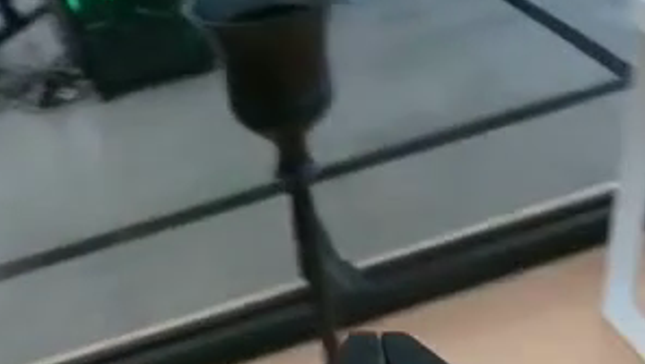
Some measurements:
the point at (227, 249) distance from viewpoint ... 178 cm
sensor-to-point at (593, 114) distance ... 208 cm
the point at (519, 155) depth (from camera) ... 197 cm
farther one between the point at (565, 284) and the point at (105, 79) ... the point at (105, 79)
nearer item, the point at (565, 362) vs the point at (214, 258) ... the point at (565, 362)
